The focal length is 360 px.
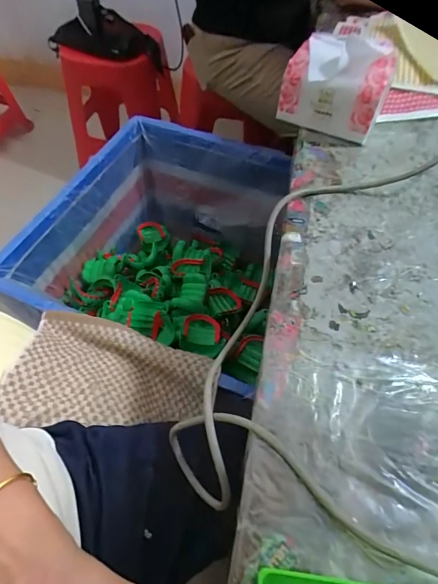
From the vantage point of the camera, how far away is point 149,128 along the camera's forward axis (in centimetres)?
91.0

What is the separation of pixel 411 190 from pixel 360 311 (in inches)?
7.40

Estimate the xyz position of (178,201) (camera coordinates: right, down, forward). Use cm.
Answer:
(-12.3, -27.5, 107.2)

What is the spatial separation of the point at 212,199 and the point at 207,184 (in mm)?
49

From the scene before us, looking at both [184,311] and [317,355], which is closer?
[317,355]

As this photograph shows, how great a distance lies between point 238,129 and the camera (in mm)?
1191

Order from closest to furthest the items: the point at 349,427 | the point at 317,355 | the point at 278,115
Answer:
the point at 349,427
the point at 317,355
the point at 278,115

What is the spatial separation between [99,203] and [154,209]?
0.751ft

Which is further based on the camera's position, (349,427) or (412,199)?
(412,199)

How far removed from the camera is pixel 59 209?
0.799m

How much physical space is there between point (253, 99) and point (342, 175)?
46.1 centimetres

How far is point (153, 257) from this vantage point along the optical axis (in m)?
1.012

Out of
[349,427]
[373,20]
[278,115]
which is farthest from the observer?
[373,20]

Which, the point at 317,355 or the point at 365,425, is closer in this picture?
the point at 365,425

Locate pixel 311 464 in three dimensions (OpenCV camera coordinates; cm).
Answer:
(7.2, 13.4, 27.5)

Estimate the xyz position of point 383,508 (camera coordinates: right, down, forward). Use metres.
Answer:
(0.120, 0.158, 0.259)

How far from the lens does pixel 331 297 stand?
0.356 meters

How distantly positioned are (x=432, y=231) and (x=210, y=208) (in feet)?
2.403

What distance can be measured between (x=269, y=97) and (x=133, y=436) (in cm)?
69.9

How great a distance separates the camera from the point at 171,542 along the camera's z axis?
363mm

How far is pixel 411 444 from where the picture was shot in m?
0.281

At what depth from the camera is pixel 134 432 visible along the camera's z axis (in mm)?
449

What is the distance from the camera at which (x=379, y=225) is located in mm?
403
